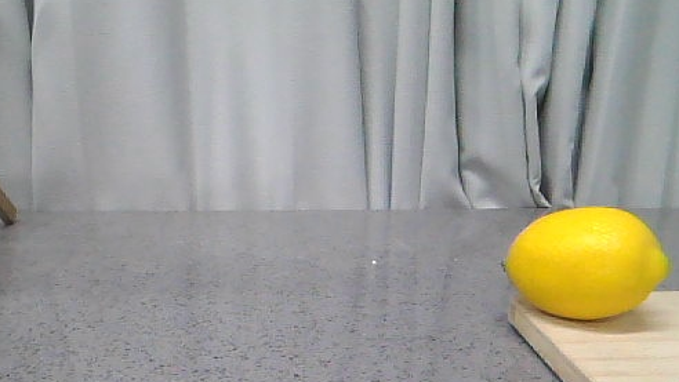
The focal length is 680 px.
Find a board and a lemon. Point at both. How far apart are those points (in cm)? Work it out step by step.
Board: at (652, 370), depth ≈ 35.0 cm
Lemon: at (588, 262), depth ≈ 37.9 cm
Gap across the image ≈ 5.9 cm
Depth gap = 37.9 - 35.0 = 2.9 cm
Total distance = √(gap across the image² + depth gap²) = √(5.9² + 2.9²) = 6.6 cm
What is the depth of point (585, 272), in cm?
38.0
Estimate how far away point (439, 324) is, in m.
0.454
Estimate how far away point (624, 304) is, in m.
0.385
